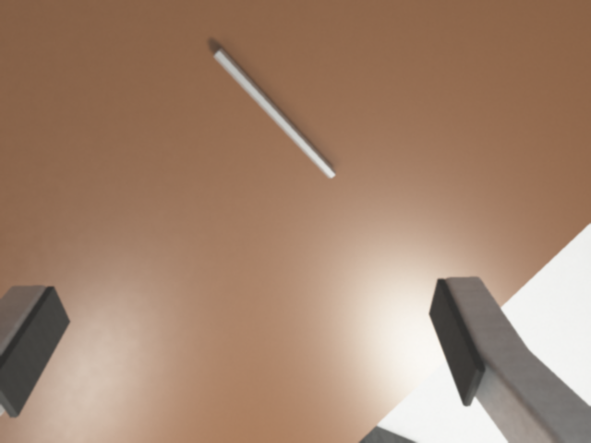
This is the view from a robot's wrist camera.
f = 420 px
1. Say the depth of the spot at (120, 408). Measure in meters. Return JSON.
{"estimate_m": 0.235}
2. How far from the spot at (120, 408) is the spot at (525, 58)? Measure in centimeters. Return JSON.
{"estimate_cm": 26.8}
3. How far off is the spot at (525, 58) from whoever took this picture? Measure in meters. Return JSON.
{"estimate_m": 0.175}
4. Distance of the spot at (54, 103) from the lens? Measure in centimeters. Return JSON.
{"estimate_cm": 15.9}
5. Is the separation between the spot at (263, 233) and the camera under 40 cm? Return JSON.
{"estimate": true}
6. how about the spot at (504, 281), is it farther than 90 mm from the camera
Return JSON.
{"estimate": true}
